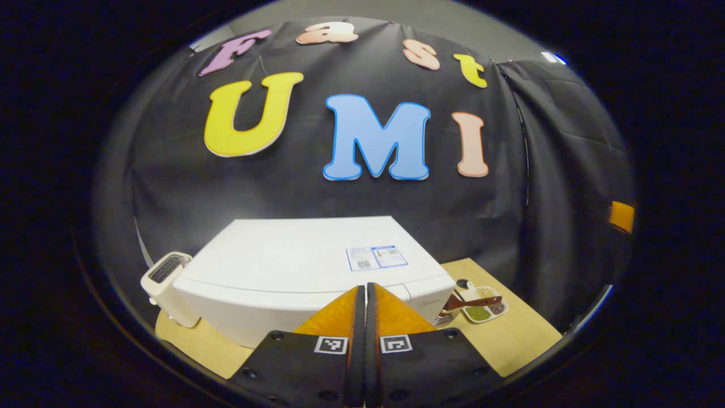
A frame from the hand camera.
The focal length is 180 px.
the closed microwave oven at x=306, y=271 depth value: 23 centimetres
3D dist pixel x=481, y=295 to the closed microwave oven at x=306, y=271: 56 centimetres
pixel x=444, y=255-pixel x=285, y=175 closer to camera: Pixel x=285, y=175
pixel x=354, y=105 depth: 48 centimetres
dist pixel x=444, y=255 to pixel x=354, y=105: 72 centimetres
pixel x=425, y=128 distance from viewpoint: 54 centimetres
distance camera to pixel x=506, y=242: 70 centimetres
